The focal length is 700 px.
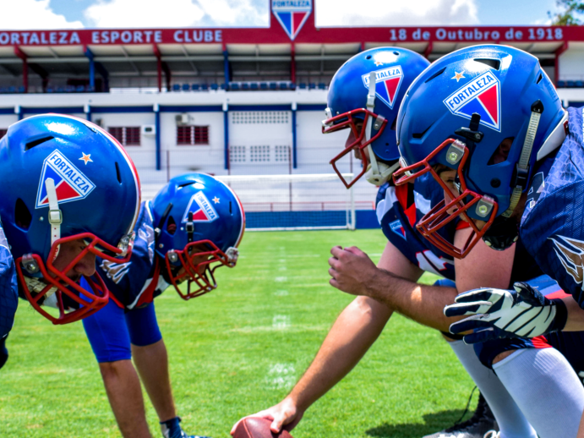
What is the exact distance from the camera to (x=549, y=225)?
1.62 metres

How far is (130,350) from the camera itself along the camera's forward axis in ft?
11.8

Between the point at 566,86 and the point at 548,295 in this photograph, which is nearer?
the point at 548,295

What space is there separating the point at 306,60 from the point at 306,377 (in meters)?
34.4

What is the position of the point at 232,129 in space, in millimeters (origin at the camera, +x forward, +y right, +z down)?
(34073, -2866, -4361)

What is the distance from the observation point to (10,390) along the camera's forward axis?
522cm

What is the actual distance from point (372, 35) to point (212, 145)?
9486 millimetres

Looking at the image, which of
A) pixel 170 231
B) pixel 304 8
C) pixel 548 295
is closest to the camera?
pixel 548 295

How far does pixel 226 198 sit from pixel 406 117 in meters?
2.11

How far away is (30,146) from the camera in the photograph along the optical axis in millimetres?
2170

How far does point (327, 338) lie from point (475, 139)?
4.94 ft

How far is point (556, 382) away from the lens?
2503mm

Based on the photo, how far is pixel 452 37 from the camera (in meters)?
33.3

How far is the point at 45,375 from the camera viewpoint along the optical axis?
563cm

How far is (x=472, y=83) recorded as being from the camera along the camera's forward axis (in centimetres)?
193

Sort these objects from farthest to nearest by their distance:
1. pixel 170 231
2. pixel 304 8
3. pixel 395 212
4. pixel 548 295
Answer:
pixel 304 8 → pixel 170 231 → pixel 395 212 → pixel 548 295

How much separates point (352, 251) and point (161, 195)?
168cm

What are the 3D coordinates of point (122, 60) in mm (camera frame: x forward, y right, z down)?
(36044, -8688, -8144)

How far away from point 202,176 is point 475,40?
1243 inches

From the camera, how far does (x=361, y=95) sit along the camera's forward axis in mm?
3480

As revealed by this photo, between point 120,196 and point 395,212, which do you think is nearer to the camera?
point 120,196

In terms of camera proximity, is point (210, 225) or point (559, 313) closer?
point (559, 313)

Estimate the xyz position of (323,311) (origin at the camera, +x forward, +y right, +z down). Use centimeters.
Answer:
(815, 37, 108)
